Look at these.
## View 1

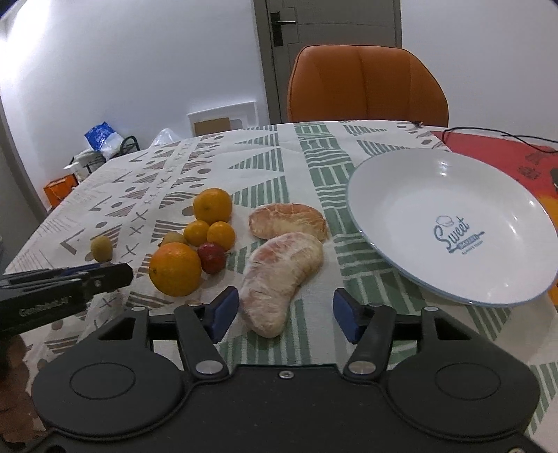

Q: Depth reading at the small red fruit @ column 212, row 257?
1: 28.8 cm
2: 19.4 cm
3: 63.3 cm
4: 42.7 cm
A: 2
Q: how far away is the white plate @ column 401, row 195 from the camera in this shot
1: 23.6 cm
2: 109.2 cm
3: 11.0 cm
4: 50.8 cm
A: 1
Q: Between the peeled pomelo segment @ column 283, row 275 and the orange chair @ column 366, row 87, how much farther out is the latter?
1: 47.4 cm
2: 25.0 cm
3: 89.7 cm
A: 1
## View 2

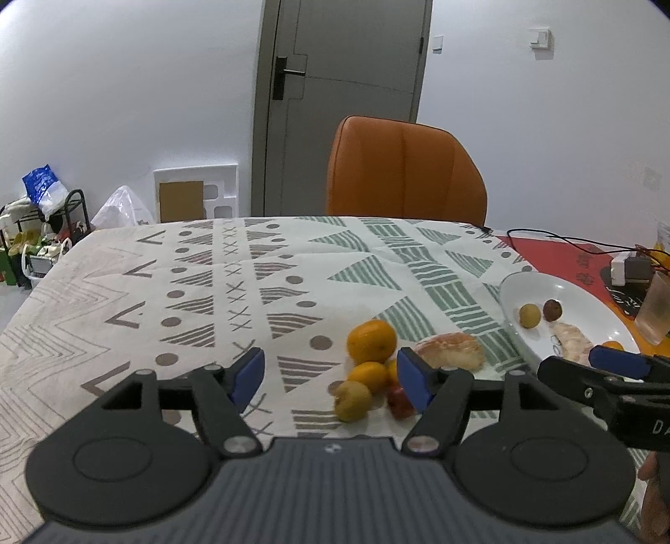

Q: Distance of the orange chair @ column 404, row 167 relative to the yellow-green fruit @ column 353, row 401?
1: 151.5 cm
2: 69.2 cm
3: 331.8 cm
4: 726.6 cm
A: 2
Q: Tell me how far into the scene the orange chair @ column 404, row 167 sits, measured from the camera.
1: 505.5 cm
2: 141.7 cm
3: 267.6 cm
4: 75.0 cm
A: 4
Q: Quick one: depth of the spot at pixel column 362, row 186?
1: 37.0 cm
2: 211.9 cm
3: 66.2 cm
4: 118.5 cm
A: 3
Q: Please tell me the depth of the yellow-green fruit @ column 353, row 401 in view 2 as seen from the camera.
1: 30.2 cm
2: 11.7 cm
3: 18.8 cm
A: 3
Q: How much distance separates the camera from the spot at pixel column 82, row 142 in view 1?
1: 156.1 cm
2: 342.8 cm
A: 1
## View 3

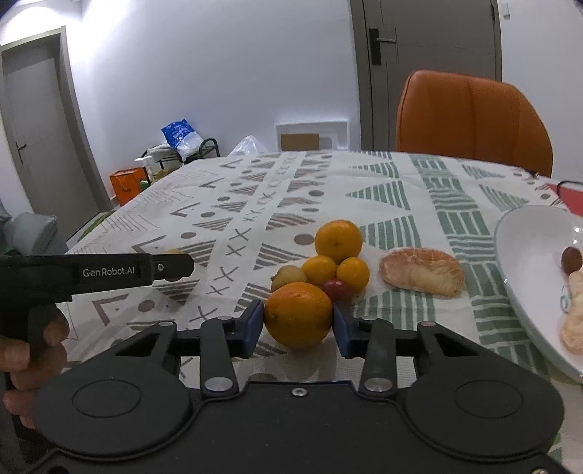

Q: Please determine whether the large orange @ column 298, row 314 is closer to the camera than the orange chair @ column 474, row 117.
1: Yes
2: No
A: 1
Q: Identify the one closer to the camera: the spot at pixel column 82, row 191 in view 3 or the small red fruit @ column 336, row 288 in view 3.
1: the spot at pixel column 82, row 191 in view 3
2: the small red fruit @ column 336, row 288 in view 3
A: 2
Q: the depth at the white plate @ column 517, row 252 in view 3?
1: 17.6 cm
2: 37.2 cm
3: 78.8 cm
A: 1
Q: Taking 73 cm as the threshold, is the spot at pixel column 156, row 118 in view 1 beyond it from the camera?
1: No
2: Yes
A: 2
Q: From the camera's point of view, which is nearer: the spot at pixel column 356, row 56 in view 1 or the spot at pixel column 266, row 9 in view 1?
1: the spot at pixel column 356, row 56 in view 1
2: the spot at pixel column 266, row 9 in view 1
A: 1
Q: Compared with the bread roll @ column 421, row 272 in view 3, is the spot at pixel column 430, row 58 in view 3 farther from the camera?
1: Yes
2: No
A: 1
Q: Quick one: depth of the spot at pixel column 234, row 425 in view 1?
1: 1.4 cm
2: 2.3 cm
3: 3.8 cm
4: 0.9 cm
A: 3
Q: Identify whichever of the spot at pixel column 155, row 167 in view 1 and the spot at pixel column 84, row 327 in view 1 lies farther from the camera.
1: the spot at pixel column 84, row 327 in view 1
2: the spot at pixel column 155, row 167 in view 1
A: 2
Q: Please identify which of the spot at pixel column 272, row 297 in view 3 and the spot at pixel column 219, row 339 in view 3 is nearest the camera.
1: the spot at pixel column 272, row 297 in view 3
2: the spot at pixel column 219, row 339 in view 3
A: 2
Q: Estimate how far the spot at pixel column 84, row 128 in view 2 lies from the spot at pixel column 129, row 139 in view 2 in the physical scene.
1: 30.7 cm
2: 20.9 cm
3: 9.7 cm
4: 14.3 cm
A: 1
